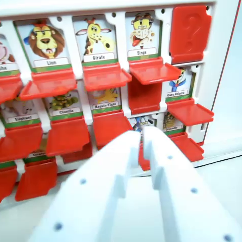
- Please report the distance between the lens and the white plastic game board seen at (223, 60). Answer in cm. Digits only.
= 13.4
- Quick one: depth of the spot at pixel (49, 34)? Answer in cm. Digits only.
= 10.6
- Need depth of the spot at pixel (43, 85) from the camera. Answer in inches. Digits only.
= 3.9
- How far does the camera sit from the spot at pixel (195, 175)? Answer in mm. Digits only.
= 66
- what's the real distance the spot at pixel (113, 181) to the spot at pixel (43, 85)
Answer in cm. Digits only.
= 6.8
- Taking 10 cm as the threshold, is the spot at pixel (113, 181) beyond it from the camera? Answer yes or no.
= no
